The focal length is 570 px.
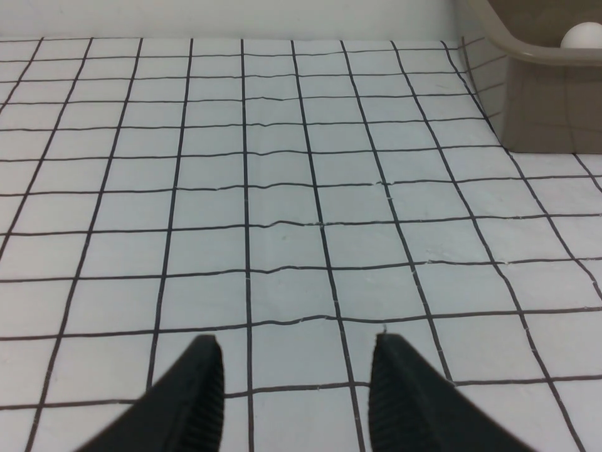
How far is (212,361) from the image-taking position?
0.100 meters

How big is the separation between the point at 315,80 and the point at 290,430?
0.329 m

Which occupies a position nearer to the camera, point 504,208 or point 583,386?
point 583,386

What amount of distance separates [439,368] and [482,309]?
0.048 metres

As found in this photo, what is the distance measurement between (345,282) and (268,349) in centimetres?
6.3

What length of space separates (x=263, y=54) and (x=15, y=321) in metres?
0.338

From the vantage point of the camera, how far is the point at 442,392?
0.298 ft

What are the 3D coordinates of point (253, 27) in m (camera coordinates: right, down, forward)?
(-0.047, -0.192, 0.551)

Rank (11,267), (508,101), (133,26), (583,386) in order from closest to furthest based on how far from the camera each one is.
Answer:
(583,386)
(11,267)
(508,101)
(133,26)

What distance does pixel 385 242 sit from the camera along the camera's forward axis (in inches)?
13.58

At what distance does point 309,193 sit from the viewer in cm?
37.9

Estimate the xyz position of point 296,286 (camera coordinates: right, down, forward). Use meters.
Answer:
(-0.002, 0.034, 0.315)

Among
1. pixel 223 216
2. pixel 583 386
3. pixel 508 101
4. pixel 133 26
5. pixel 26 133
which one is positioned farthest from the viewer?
pixel 133 26

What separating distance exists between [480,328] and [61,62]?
0.426 metres

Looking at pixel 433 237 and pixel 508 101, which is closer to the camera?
pixel 433 237

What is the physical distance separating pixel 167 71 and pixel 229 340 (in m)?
0.303

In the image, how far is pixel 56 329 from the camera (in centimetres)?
28.8

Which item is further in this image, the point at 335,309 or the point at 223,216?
the point at 223,216

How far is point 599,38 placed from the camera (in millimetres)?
492

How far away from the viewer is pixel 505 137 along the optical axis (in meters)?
0.412

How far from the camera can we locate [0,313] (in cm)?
29.5

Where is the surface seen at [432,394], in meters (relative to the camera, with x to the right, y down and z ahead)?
(0.021, 0.026, 0.089)

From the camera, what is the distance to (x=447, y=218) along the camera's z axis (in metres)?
0.362
